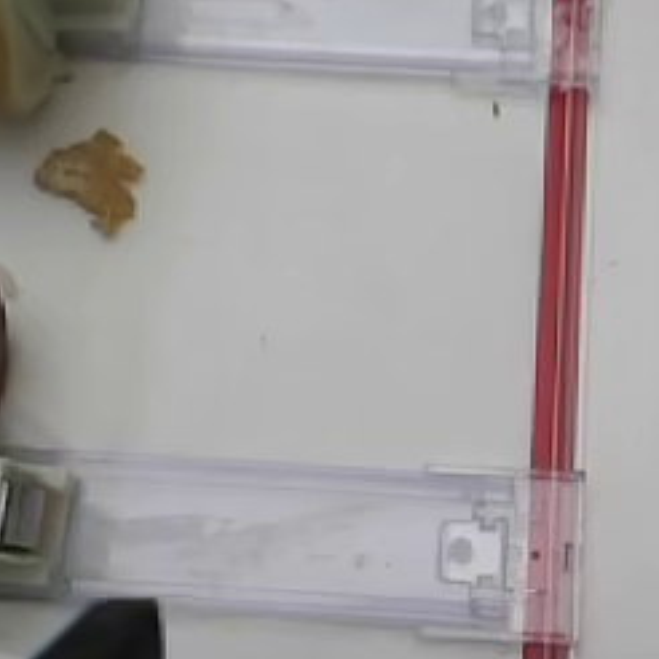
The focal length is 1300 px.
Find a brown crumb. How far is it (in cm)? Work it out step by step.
Pixel: (95, 178)
Opposite edges: (58, 147), (135, 204)
Apparent size = √((135 − 58)² + (204 − 147)²) = 96 px
Real size ≈ 2.4 cm
Depth = focal length × real size / apparent size = 1300 × 2.4 / 96 = 32.5 cm
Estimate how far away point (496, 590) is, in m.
0.294
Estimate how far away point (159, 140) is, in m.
0.322
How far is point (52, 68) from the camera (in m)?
0.319
